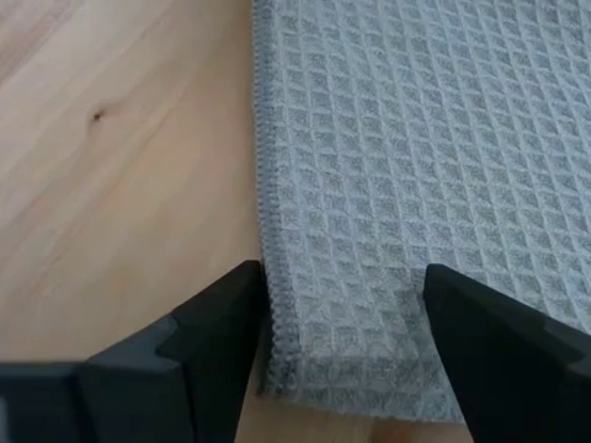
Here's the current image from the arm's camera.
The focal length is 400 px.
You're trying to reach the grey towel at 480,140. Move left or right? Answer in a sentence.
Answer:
With the gripper as reference, the grey towel at 480,140 sits to the right.
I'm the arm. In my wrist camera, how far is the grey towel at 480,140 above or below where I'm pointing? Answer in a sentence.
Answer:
In end-effector coordinates, the vertical delta from the gripper's pointing axis to the grey towel at 480,140 is 3.6 centimetres up.
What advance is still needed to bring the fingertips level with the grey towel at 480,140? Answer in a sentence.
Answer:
The approach depth from the fingertips to the grey towel at 480,140 is about 2.6 centimetres.
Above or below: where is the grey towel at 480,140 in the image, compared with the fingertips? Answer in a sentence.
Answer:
The grey towel at 480,140 appears above the fingertips in the image.
